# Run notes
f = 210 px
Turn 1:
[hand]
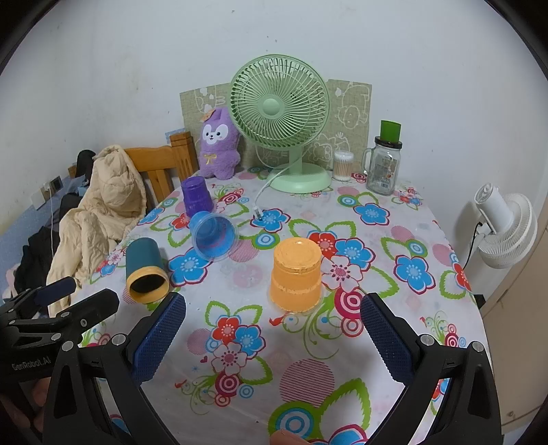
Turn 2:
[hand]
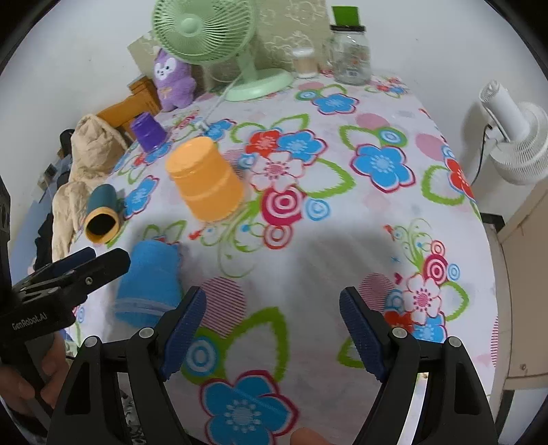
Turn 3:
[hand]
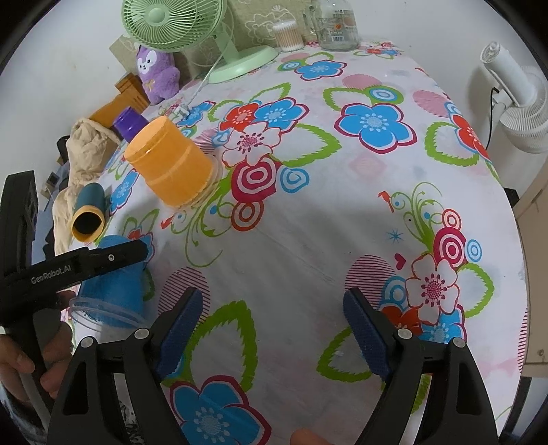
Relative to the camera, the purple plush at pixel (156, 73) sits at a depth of 0.372 metres.
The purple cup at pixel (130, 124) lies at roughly 0.313 metres from the camera.
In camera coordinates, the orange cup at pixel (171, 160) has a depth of 0.155 metres.
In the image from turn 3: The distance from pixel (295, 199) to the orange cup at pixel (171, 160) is 0.109 metres.
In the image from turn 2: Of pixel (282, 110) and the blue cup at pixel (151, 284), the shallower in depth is the blue cup at pixel (151, 284).
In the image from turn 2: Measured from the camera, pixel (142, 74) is 0.452 metres away.
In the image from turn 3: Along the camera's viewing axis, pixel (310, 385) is 0.101 metres out.
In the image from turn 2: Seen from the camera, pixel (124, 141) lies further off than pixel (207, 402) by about 0.530 metres.
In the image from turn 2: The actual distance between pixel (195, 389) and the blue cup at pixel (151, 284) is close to 0.105 metres.
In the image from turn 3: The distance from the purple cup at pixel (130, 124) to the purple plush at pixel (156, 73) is 0.212 metres.
